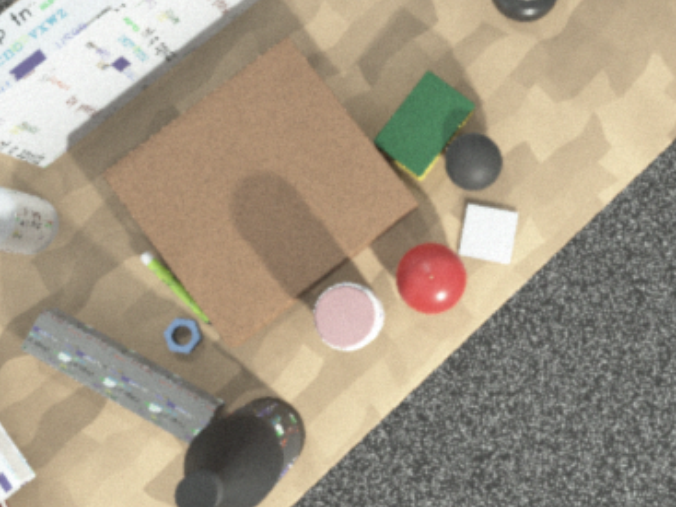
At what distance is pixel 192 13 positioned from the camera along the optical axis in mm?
933

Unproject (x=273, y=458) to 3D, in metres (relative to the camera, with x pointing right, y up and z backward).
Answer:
(-0.051, -0.164, -0.798)

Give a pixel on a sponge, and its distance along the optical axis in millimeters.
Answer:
[424,126], 954 millimeters

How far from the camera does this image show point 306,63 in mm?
949

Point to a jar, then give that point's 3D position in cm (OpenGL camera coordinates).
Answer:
(349, 316), at (1.1, -5.6, -87.5)

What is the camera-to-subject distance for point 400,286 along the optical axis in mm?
936

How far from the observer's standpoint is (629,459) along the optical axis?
186.3 centimetres

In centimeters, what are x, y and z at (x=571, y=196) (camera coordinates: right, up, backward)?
(24.2, 5.8, -97.3)

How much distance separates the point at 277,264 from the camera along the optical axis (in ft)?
3.09

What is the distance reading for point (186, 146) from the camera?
95.6cm

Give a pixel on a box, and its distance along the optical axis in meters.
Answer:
[122,375], 0.967 meters

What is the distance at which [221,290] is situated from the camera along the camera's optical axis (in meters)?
0.94

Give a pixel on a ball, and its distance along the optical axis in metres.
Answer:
[474, 161], 0.926 metres

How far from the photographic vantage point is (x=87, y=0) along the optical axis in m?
0.82
